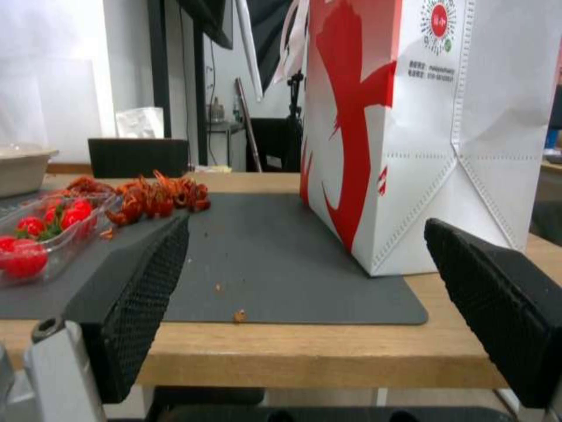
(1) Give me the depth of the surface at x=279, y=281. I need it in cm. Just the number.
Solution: 29.1
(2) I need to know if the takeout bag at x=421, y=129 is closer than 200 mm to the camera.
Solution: no
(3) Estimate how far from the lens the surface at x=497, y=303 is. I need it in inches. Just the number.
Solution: 3.2
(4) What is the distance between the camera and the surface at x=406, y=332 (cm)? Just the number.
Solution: 22.3
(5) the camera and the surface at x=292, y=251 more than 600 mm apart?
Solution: no
